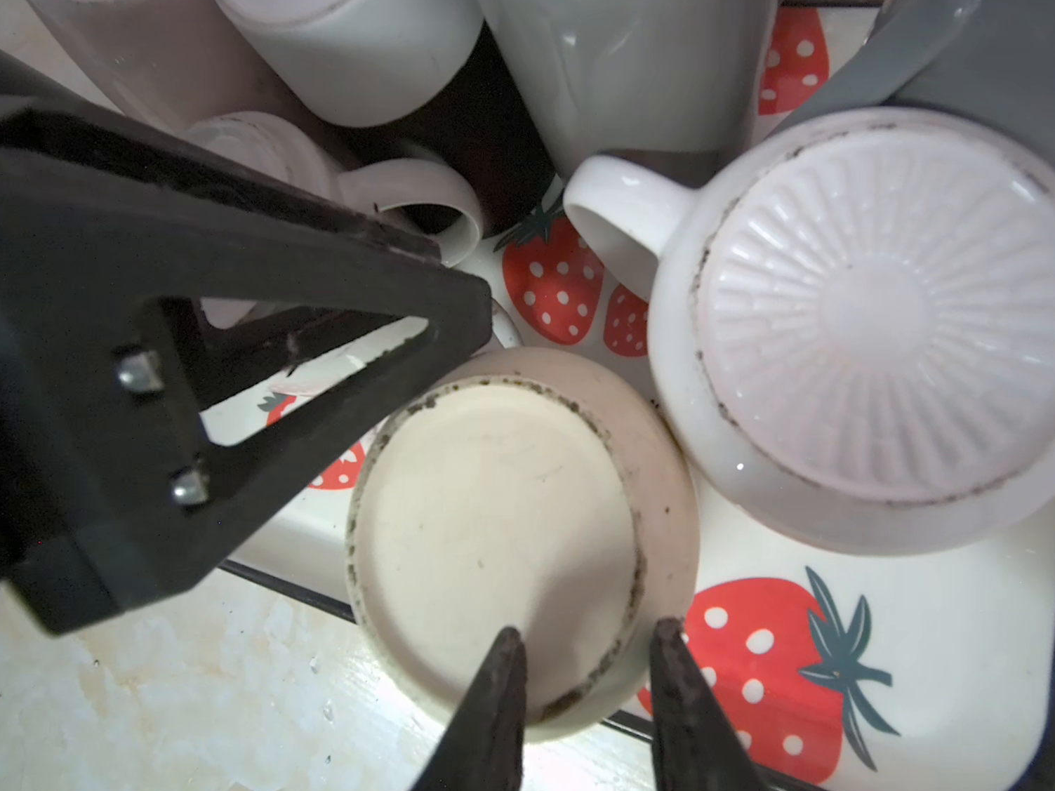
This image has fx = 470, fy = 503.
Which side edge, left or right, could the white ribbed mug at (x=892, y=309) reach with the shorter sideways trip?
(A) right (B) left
A
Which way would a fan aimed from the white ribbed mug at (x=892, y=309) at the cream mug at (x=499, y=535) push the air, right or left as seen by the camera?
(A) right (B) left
B
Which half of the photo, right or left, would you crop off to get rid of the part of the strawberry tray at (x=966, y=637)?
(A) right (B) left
A
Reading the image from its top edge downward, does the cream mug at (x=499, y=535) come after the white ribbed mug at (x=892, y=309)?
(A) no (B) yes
B
